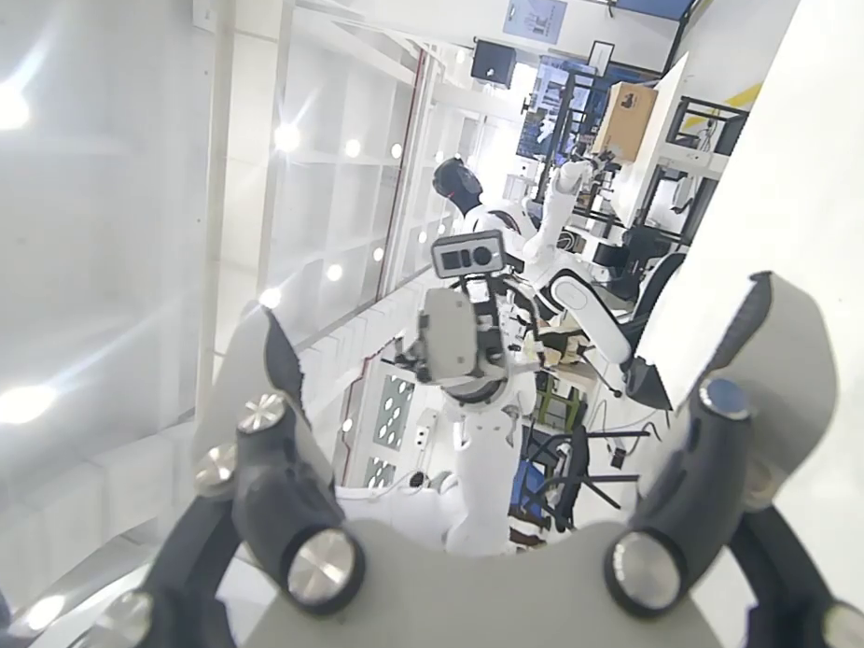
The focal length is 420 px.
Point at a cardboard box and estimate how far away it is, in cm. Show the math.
Position in the image: (630, 103)
Edges: (614, 154), (636, 84)
Size in the image = sqrt((636 - 614)**2 + (154 - 84)**2) = 73 px
Physical size ~ 28.1 cm
Distance from the camera = focal length * physical size / size in the image = 420 * 28.1 / 73 = 161.7 cm
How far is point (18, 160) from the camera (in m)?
2.745
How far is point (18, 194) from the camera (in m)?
2.796
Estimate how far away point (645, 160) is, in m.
1.503
